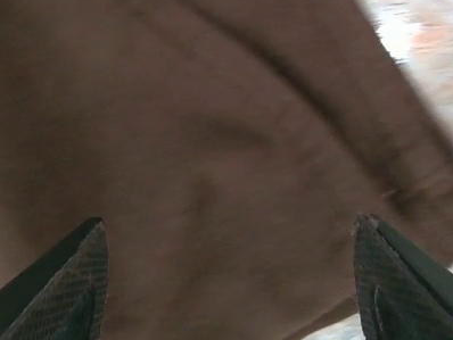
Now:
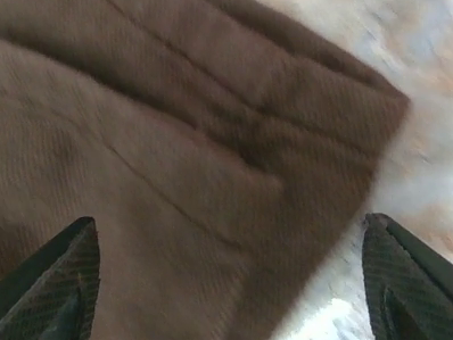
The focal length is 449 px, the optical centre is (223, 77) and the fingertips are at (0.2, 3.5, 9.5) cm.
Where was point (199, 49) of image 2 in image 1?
[402, 143]
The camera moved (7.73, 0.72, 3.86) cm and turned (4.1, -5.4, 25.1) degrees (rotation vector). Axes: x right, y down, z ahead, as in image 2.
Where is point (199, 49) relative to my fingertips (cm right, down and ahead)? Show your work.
In image 1: (402, 143)
Lens distortion: small
Without the rotation = (402, 143) rotated by (-4.1, 5.4, -25.1) degrees = (472, 82)
Disparity in x = 472 - 199 = 273 px
Pixels from centre = 472 - 223 = 249 px
Depth = (focal length * move right - pixels from centre * move ahead) / disparity = (449 * 7.73 - 249 * 3.86) / 273 = (3470.77 - 961.14) / 273 = 2509.63 / 273 = 9.2 cm
Right of the camera = (x - centre x) * depth / focal length = (199 - 223) * 9.2 / 449 = -0.5 cm
Down from the camera = (y - centre y) * depth / focal length = (49 - 77) * 9.2 / 449 = -0.6 cm
Offset = (right, down, depth) - fingertips = (-0.5, -0.6, 9.2) - (0.2, 3.5, 9.5) = (-0.7, -4.1, -0.3) cm
Between the fingers? no
